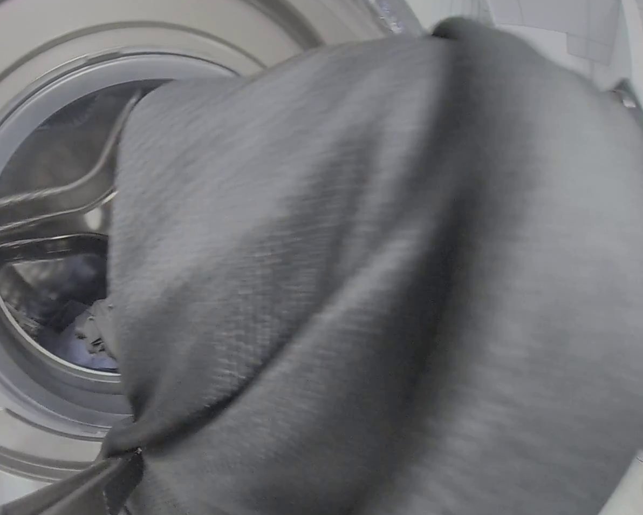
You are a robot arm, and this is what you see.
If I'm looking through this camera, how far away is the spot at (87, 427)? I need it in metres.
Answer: The spot at (87, 427) sits about 0.154m away.
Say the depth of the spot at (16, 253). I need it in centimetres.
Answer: Roughly 26.4cm from the viewpoint.
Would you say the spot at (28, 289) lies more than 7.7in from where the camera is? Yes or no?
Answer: yes
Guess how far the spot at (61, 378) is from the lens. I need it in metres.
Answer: It's about 0.166m away.
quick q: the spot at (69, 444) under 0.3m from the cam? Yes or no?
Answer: yes
